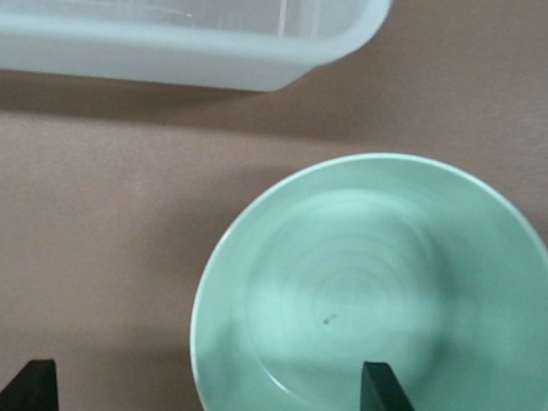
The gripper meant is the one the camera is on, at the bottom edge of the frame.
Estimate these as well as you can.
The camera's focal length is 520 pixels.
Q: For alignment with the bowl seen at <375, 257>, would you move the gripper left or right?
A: right
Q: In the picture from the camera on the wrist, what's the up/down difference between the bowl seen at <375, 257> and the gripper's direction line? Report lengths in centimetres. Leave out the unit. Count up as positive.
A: 3.4
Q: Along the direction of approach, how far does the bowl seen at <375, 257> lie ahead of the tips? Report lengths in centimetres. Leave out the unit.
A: 4.7
